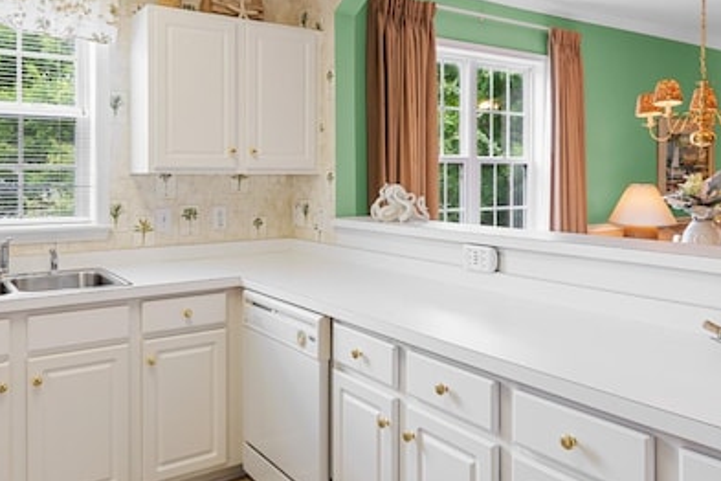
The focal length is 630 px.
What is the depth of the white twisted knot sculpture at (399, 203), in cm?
287.7
